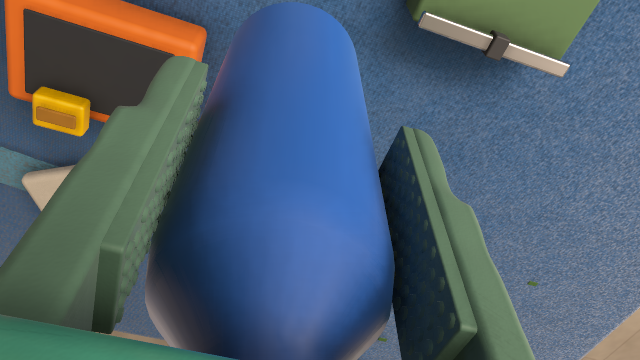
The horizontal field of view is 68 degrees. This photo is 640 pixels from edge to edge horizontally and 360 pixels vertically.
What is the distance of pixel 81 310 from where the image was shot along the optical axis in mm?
68

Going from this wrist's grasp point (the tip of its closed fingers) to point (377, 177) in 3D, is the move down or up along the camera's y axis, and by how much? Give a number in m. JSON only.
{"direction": "down", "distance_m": 0.020}

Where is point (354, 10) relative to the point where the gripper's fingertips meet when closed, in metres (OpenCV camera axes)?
(0.043, -0.160, 0.359)

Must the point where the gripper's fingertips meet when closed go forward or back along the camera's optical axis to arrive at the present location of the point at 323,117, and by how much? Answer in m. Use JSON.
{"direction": "back", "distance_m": 0.027}

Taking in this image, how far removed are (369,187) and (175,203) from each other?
0.043m

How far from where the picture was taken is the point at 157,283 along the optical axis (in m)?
0.092

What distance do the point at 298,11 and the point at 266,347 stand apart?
137mm

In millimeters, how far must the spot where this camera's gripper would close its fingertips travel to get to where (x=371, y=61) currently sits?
414

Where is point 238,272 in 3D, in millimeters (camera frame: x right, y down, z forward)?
(-14, 16, 84)

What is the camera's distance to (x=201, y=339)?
84mm

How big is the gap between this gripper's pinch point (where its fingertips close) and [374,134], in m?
0.457

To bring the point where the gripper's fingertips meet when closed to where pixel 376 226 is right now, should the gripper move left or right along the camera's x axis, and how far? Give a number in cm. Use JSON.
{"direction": "right", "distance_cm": 1.8}

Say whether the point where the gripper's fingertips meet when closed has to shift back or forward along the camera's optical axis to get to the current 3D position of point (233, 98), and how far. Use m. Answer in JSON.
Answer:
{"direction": "back", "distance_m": 0.019}

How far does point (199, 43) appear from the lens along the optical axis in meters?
0.479

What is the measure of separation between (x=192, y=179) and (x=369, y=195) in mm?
38

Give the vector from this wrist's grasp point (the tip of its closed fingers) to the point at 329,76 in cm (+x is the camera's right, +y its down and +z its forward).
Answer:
(0.9, -1.0, -0.4)

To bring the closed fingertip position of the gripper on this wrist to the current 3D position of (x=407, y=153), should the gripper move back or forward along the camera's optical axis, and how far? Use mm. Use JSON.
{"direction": "back", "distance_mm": 18}

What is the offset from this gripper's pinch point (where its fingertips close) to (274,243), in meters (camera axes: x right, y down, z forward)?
(-0.002, 0.032, -0.060)

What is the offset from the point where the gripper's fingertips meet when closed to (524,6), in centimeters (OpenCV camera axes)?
(20.1, -14.5, 30.6)

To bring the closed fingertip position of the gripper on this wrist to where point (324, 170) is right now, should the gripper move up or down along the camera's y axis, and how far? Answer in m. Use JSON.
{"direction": "down", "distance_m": 0.018}
